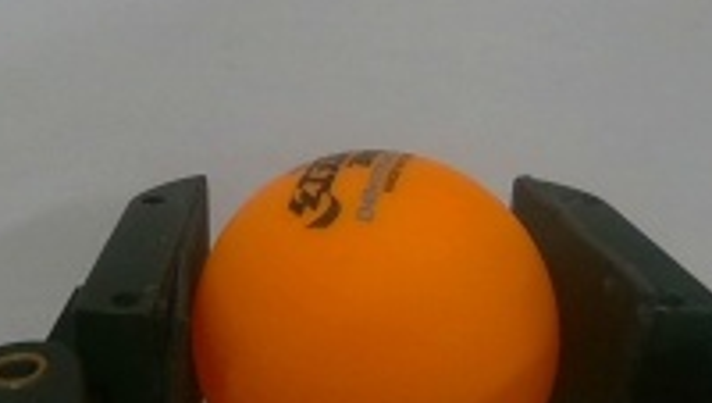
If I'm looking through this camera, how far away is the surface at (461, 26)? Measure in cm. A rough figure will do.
roughly 16 cm
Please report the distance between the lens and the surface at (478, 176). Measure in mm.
roughly 147 mm
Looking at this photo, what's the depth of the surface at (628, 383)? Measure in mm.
roughly 78 mm
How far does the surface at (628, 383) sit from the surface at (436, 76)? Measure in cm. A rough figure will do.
roughly 9 cm
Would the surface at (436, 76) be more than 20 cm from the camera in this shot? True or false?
false
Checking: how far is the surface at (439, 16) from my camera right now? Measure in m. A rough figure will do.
roughly 0.17 m
